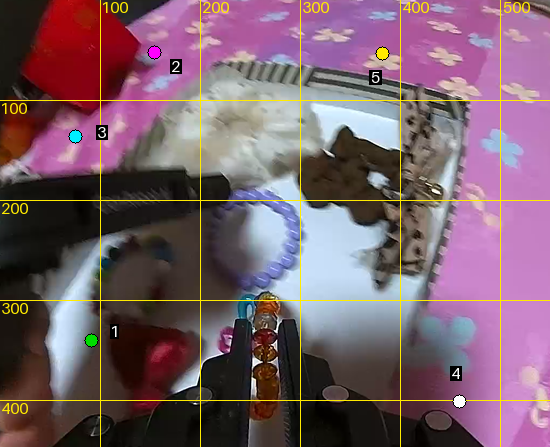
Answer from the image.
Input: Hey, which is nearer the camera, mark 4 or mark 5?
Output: Mark 4.
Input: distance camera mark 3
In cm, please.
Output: About 34.7 cm.
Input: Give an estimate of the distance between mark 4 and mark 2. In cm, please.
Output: About 53.9 cm.
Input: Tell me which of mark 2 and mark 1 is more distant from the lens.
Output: Mark 2.
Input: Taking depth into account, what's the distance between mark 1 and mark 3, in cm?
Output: About 27.5 cm.
